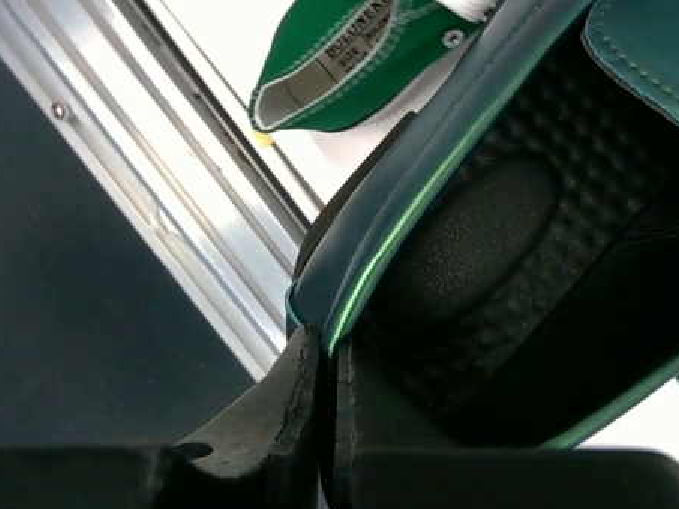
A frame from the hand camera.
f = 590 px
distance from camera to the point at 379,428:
0.079 metres
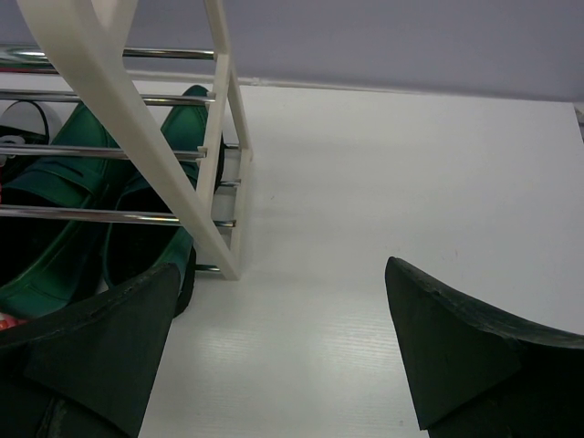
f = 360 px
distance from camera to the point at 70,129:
0.432 metres
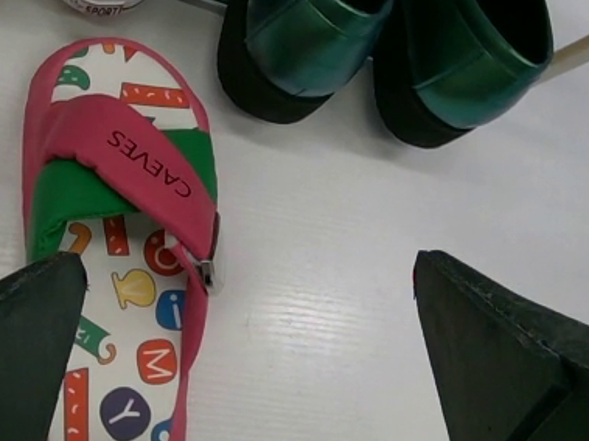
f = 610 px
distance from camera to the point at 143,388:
0.309 metres
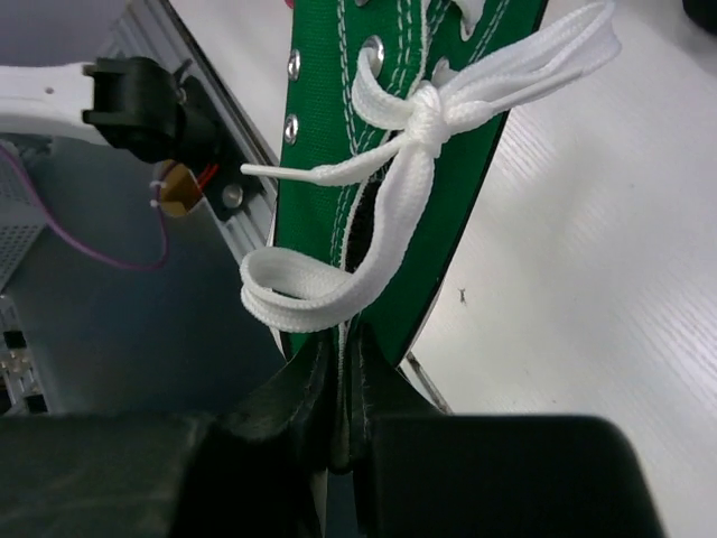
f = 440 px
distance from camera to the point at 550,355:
0.365 metres
